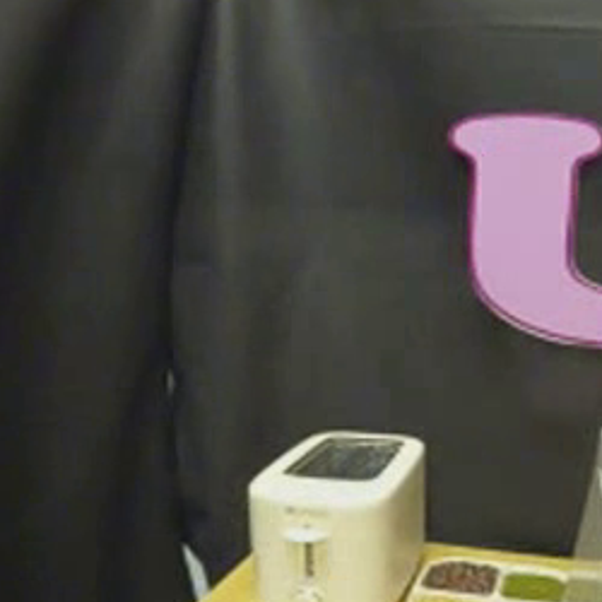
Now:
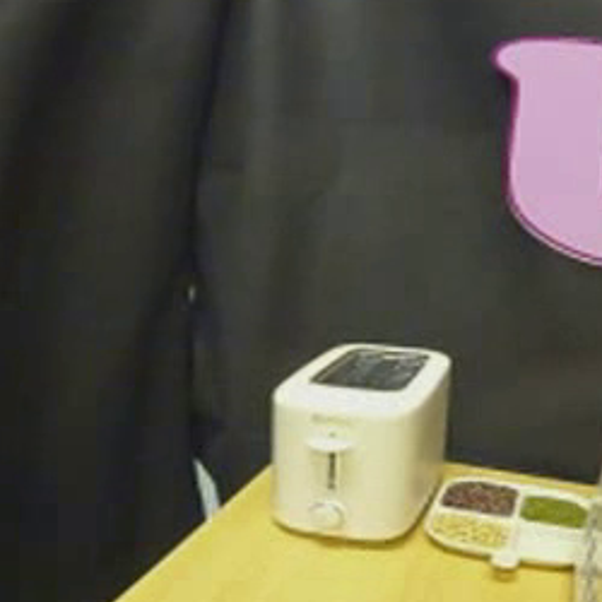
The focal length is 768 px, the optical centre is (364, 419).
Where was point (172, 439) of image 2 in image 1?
[158, 528]
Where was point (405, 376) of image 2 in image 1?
[379, 464]
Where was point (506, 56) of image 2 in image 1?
[463, 135]
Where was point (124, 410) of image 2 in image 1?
[108, 496]
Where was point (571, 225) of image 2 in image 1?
[536, 304]
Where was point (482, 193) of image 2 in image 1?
[447, 277]
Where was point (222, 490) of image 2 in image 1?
[210, 575]
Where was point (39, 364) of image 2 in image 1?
[23, 455]
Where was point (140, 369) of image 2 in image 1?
[123, 456]
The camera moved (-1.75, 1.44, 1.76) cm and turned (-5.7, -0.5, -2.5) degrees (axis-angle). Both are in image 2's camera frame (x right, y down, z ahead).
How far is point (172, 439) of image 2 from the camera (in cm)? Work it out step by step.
In image 1: (158, 528)
Lens distortion: too large to triangulate
Depth by eye ~ 85.0 cm
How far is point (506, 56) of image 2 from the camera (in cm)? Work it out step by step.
In image 1: (463, 135)
Lens distortion: too large to triangulate
Depth by eye ~ 65.3 cm
